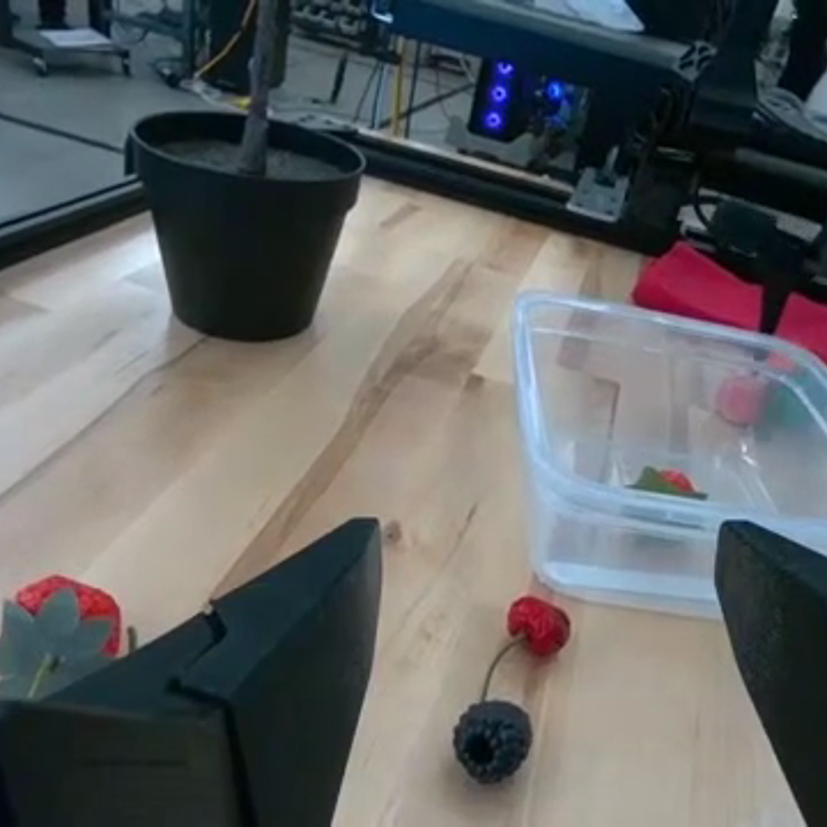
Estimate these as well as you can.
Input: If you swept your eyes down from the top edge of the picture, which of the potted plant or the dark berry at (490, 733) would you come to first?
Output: the potted plant
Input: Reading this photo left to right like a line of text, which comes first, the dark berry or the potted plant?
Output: the potted plant
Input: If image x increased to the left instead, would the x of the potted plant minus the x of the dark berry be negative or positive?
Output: positive
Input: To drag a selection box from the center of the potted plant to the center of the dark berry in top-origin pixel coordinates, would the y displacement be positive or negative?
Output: positive
